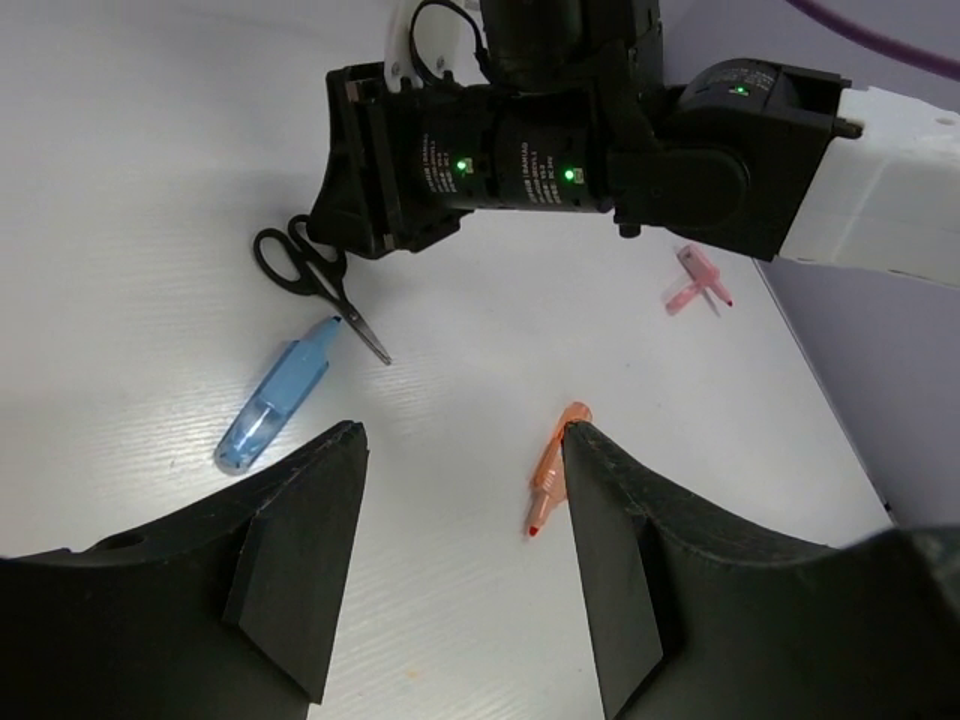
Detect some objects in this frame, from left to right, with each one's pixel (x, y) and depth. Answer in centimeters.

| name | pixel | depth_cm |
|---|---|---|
| blue glue stick | [303, 363] | 34.4 |
| orange marker | [548, 482] | 40.7 |

